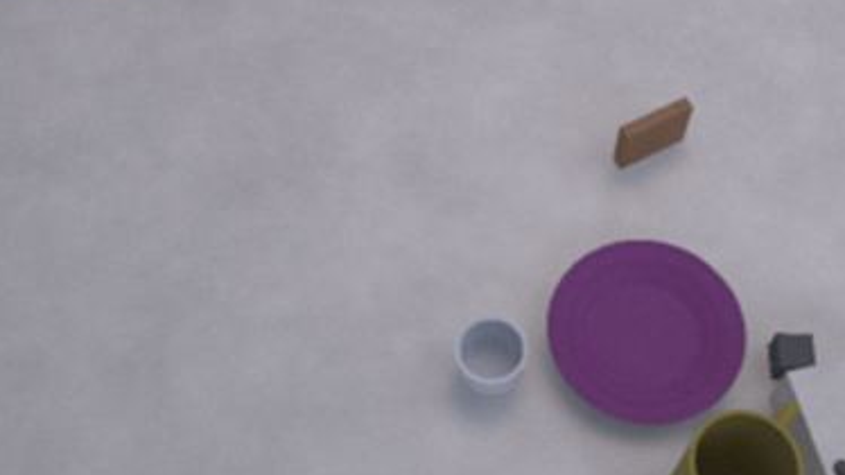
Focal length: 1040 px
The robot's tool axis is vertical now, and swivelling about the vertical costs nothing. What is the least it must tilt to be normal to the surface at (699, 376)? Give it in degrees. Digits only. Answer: 25
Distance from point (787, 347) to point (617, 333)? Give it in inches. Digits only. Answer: 4.9
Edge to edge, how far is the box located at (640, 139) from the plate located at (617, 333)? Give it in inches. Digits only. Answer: 2.9
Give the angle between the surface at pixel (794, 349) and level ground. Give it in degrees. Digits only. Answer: 0
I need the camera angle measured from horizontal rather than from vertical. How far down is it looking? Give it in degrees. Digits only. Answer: 62
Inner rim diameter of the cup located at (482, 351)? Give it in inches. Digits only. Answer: 1.8
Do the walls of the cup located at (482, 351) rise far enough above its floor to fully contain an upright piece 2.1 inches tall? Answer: nope
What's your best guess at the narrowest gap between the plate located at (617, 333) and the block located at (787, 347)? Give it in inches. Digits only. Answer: 0.8
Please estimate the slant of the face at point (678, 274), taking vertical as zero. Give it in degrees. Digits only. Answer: 65
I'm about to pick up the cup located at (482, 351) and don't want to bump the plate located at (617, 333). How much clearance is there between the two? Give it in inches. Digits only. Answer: 0.7
